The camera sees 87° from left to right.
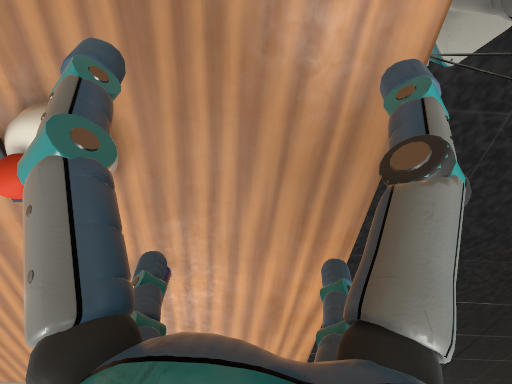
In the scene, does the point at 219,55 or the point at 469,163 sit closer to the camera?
the point at 219,55

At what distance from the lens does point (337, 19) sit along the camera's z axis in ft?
0.992

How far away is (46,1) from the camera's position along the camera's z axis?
0.296 metres

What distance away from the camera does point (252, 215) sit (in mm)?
479

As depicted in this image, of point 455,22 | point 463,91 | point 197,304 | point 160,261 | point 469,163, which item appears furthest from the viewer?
point 469,163

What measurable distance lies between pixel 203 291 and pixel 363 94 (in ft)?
1.690

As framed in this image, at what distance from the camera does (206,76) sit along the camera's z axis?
0.340 meters

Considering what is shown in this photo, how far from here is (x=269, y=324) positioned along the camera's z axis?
2.317 feet

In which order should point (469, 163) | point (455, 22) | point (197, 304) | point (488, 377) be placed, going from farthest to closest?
1. point (488, 377)
2. point (469, 163)
3. point (455, 22)
4. point (197, 304)

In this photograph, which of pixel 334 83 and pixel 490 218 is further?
pixel 490 218

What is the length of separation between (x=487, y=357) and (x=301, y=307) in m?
3.323

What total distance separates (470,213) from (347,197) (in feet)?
5.196

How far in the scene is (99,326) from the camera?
4.2 centimetres

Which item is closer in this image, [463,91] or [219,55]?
[219,55]

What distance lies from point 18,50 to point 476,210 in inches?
79.41

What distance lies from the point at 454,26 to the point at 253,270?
940mm

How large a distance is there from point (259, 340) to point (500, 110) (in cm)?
141.7

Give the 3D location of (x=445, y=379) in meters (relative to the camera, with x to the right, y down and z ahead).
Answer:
(2.144, 2.121, 3.066)

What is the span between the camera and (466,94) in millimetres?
1178

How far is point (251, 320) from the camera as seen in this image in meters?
0.695

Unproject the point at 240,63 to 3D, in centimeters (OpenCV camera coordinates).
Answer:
(-1.9, -15.7, 33.1)

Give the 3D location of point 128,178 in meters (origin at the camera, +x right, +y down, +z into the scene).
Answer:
(-0.205, -0.022, 0.435)

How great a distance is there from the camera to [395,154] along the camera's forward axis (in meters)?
0.064
